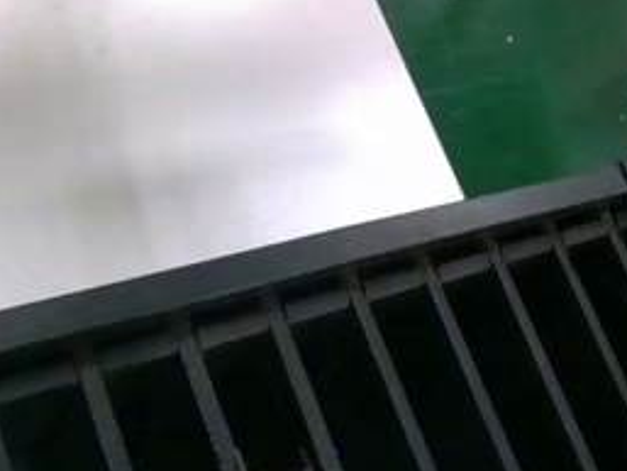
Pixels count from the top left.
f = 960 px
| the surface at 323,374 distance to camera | 42.5 cm |
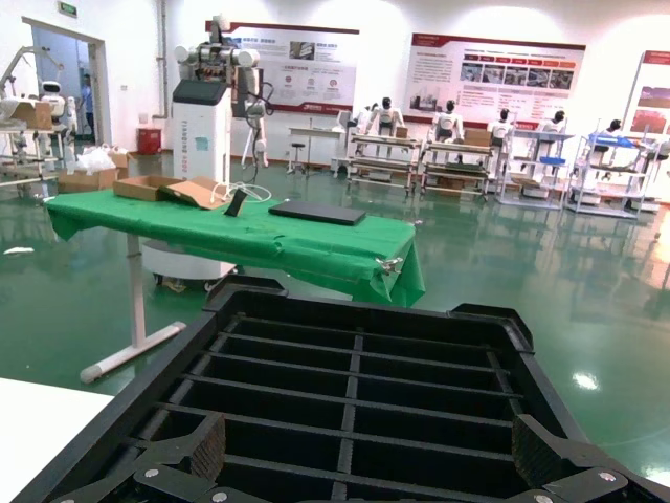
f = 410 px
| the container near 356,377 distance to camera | 37.0 cm |
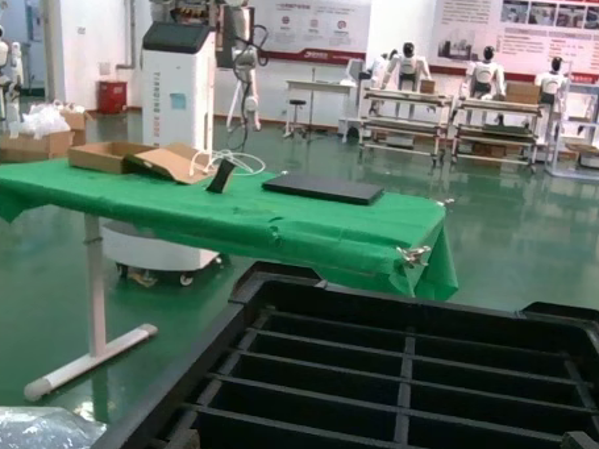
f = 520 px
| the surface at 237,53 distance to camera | 278.3 cm |
